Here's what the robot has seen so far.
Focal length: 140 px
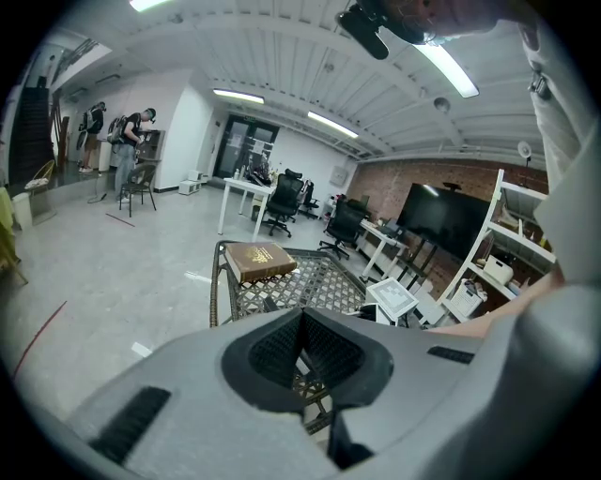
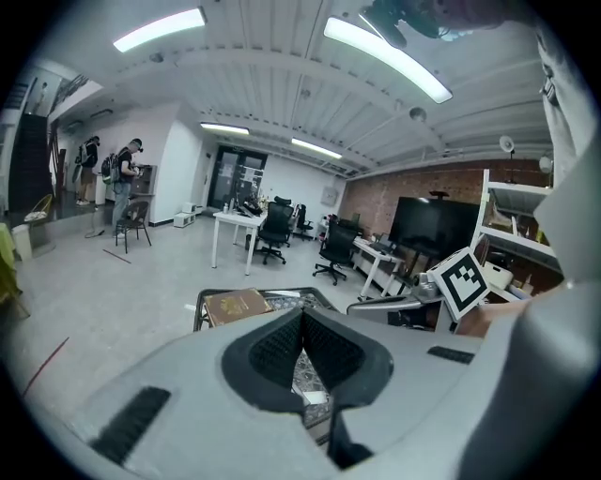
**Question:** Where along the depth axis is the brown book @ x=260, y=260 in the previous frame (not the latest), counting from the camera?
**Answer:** about 0.45 m

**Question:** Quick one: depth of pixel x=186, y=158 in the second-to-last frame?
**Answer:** about 2.65 m

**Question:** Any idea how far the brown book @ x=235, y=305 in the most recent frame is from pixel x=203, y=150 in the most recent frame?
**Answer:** about 4.90 m

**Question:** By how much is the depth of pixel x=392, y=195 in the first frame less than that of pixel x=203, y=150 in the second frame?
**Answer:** 0.53 m

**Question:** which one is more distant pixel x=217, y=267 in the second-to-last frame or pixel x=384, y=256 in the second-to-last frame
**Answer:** pixel x=384, y=256 in the second-to-last frame

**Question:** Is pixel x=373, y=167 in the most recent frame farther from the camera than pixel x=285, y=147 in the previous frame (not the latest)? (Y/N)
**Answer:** N

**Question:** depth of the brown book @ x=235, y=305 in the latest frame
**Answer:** about 0.46 m

